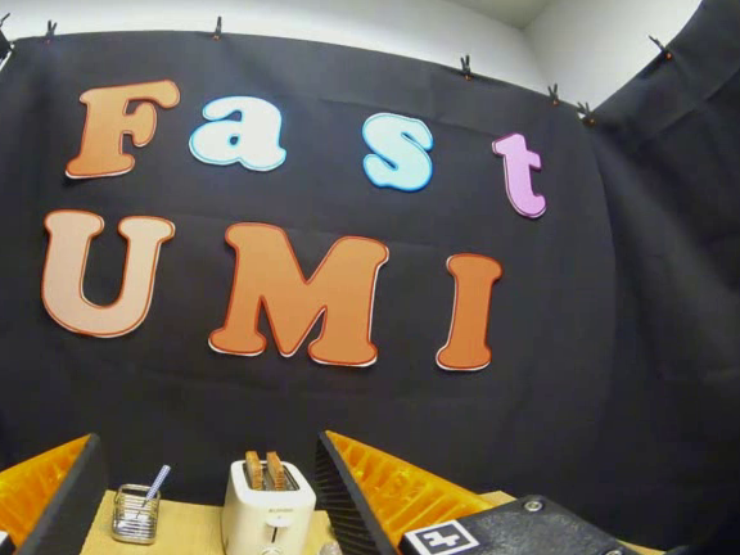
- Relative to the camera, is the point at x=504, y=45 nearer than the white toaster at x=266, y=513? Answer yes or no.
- No.
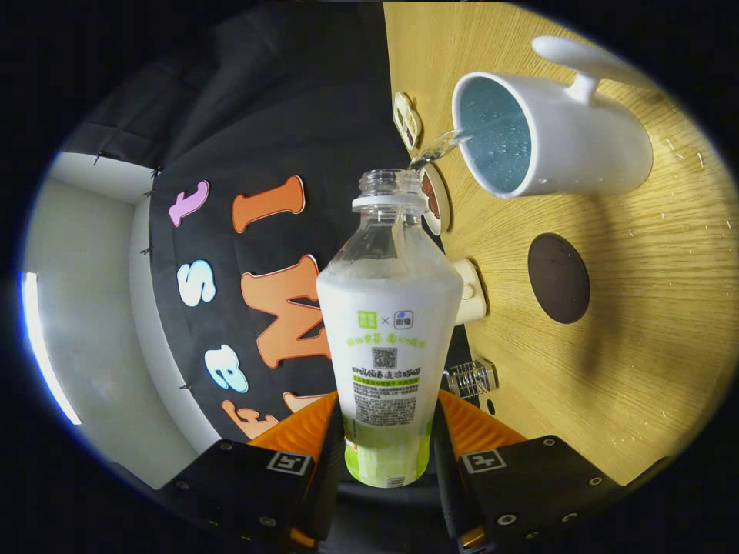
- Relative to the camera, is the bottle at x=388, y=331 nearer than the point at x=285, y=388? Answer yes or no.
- Yes.
